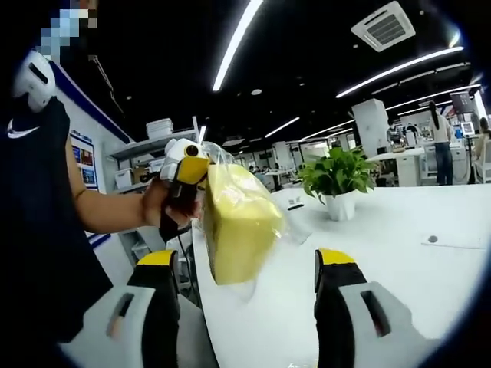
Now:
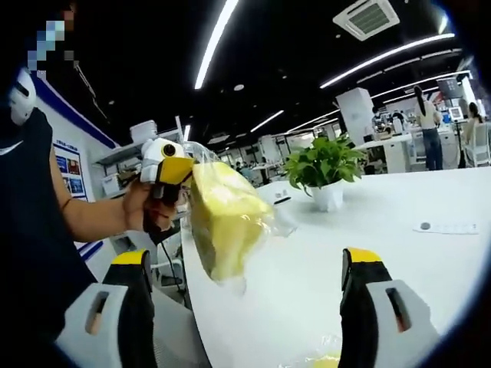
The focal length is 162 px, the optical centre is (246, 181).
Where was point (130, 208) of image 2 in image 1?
[148, 204]
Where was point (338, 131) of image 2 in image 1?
[352, 141]
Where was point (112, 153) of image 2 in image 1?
[126, 148]
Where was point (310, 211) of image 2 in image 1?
[322, 219]
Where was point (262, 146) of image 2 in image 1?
[276, 152]
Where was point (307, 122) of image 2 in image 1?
[321, 130]
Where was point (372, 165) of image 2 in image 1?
[384, 177]
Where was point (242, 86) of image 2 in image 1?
[260, 90]
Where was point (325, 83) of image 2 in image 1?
[341, 93]
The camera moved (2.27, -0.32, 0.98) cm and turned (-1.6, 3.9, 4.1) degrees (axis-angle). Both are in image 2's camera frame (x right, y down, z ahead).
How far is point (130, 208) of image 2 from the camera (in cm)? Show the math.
In image 1: (148, 204)
Lens distortion: too large to triangulate
Estimated depth ≈ 22.5 cm
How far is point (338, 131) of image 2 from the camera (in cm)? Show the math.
In image 1: (352, 141)
Lens distortion: too large to triangulate
Estimated depth ≈ 518.3 cm
